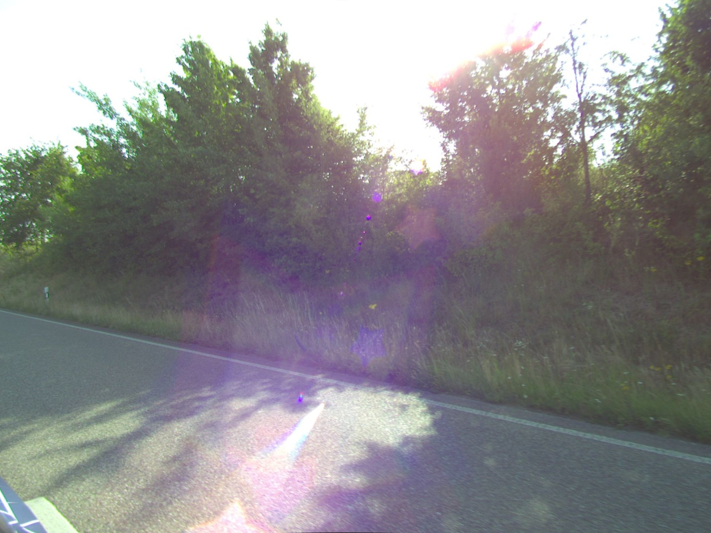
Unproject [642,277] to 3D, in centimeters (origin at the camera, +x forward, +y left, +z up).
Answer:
(800, -509, -19)

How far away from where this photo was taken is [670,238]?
7.86 m

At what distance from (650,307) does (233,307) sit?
1098cm

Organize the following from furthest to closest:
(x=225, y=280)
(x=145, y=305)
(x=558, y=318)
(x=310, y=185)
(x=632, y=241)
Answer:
(x=145, y=305) > (x=225, y=280) > (x=310, y=185) > (x=632, y=241) > (x=558, y=318)

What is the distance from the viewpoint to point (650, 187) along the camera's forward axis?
28.4 ft

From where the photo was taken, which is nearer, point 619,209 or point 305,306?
point 619,209

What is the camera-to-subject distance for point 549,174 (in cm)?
1053

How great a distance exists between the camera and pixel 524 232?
1085cm

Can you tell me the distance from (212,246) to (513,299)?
1126cm

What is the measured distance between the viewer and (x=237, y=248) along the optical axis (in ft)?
47.9

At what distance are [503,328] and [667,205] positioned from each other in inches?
157

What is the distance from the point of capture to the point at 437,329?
30.1 ft

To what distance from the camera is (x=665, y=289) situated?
762cm

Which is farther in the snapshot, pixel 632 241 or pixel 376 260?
pixel 376 260

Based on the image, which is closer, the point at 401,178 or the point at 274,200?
the point at 274,200

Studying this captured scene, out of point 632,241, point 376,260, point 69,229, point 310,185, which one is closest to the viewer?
point 632,241

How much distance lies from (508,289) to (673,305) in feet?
9.15

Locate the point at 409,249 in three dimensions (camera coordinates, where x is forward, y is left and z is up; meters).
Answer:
(10.99, -1.32, 0.40)

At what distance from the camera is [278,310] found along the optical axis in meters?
12.6

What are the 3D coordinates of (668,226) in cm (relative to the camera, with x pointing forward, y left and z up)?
(798, -552, 68)

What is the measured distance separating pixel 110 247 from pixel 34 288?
39.0ft

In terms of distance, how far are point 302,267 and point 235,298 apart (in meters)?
2.78

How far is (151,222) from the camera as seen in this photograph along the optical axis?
18.6m
